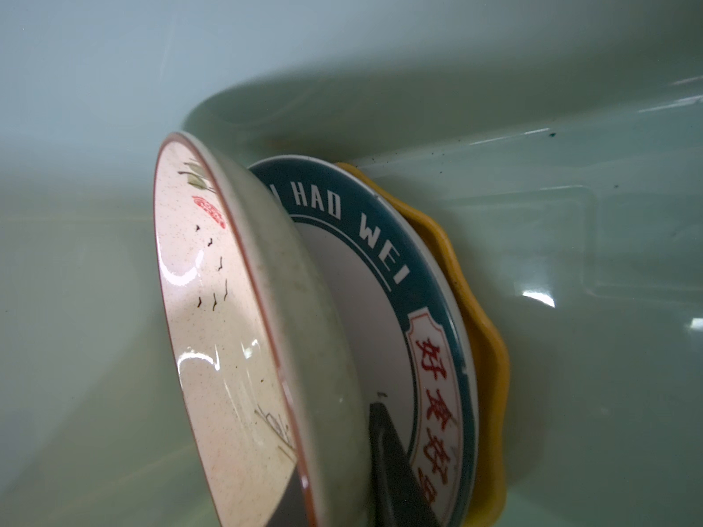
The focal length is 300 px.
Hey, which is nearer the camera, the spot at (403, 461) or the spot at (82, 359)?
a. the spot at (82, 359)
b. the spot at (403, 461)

b

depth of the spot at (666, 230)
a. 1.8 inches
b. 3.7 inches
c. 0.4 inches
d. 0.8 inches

b

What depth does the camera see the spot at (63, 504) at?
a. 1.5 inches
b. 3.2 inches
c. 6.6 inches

c

